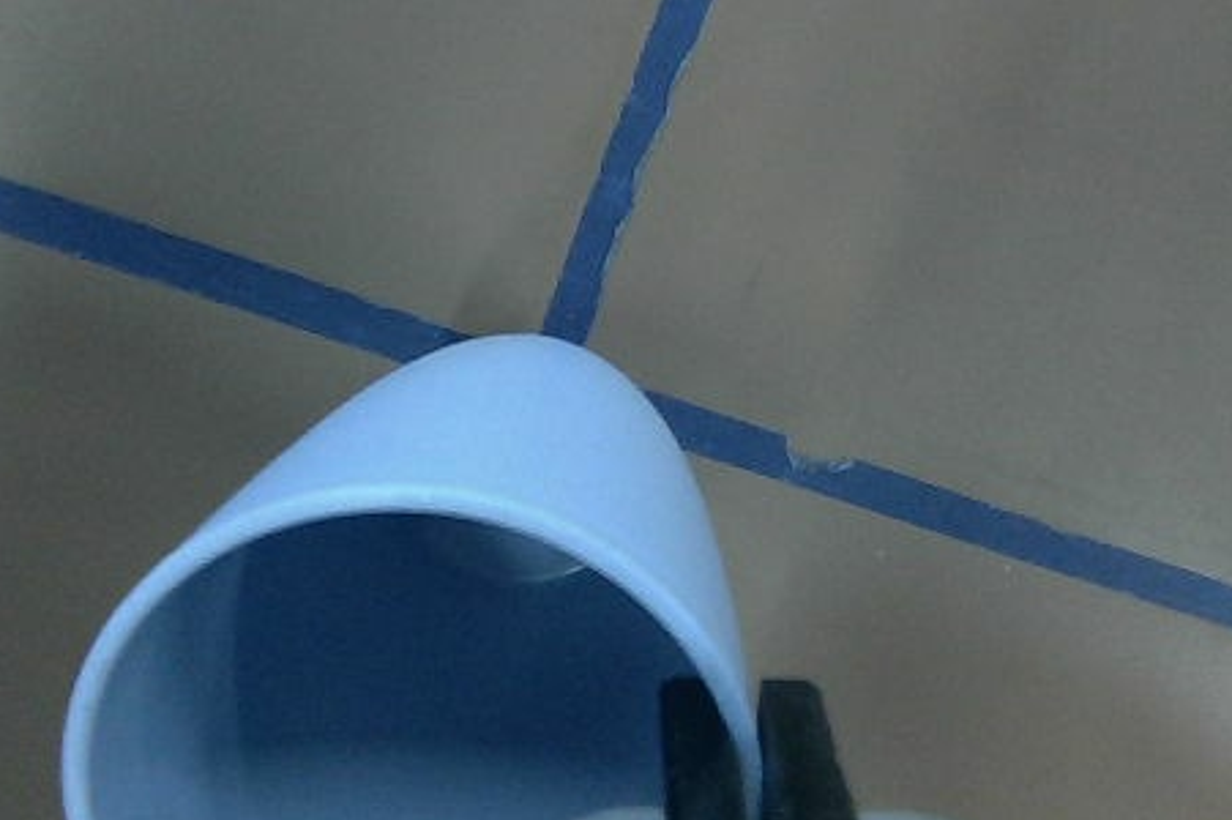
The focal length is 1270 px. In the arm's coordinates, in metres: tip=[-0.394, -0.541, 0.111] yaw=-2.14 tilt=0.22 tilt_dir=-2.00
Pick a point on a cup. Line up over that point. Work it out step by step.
Cup: pixel (402, 657)
Spot straight below the gripper: (625, 598)
Gap right in the picture: about -0.040 m
Gap up in the picture: about -0.003 m
Picture right, in the arm's axes = (cos(yaw), sin(yaw)) = (cos(-2.14), sin(-2.14)) = (-0.539, -0.842)
Picture up, in the arm's axes = (-sin(yaw), cos(yaw)) = (0.842, -0.539)
Move = gap right * picture right + gap up * picture up = -0.040 * (-0.539, -0.842) + (-0.003) * (0.842, -0.539) = (0.019, 0.035) m
New position = tip + move = (-0.394, -0.541) + (0.019, 0.035) = (-0.375, -0.506) m
Length of the move = sqrt(0.019^2 + 0.035^2) = 0.040 m
Lined up before the move (within 0.02 m)? 0.040 >= 0.02, so no
